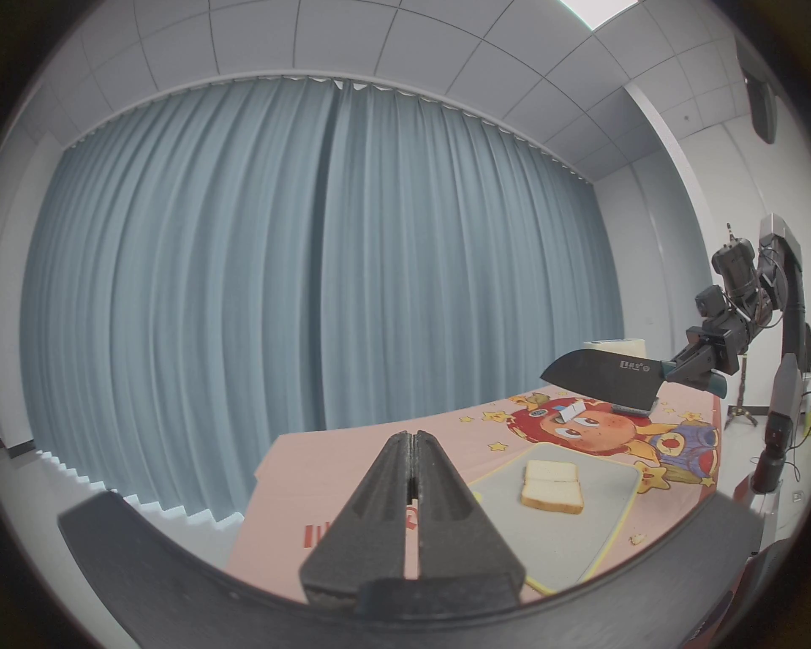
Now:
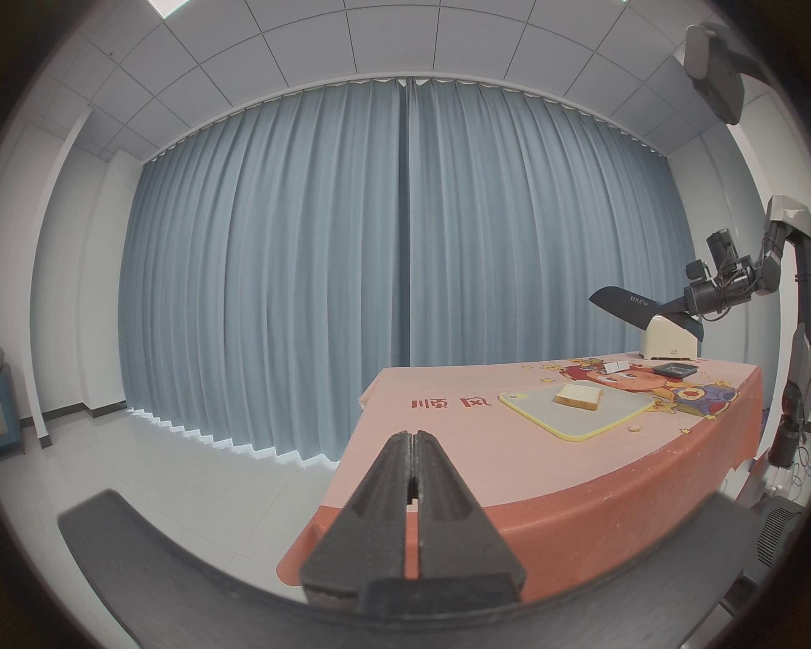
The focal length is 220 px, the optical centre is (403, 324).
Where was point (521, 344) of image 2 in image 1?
[451, 373]
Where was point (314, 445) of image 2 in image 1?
[226, 504]
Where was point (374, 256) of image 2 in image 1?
[279, 276]
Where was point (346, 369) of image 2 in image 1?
[248, 415]
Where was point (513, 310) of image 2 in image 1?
[441, 338]
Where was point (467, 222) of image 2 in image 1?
[390, 239]
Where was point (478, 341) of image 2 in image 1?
[403, 372]
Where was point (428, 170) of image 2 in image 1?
[351, 178]
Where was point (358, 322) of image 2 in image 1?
[259, 358]
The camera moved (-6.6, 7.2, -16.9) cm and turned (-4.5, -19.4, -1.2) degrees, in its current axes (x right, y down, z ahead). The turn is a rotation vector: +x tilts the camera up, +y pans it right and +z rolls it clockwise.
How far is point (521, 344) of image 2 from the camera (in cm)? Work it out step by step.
Same point in image 1: (451, 373)
Lens distortion: too large to triangulate
Depth ≈ 118.7 cm
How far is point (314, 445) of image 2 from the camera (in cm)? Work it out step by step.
Same point in image 1: (226, 504)
Lens distortion: too large to triangulate
Depth ≈ 126.5 cm
